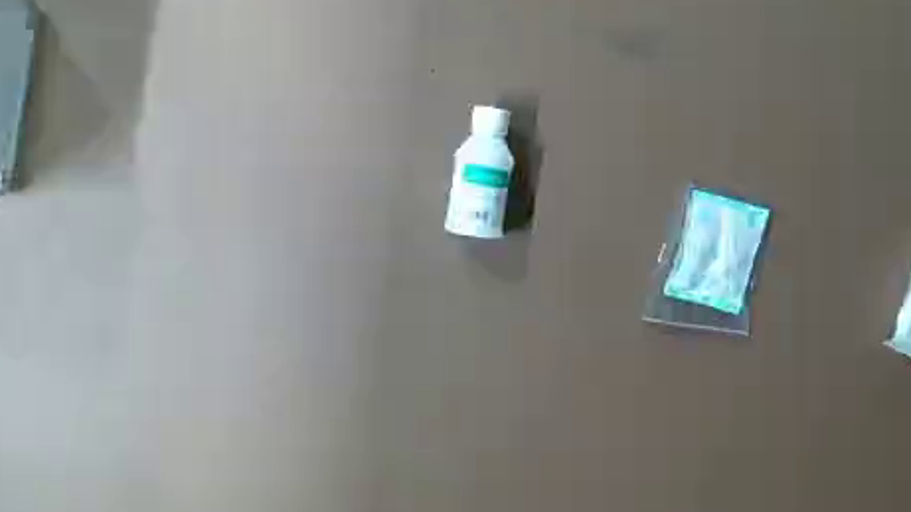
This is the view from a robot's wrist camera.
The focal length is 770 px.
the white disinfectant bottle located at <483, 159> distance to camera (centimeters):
57.7
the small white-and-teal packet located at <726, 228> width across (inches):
2.5
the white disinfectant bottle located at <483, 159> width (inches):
1.6
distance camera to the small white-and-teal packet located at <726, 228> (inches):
24.4
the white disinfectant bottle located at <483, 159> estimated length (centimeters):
9.8
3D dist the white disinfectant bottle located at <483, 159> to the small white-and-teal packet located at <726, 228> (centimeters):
20.7
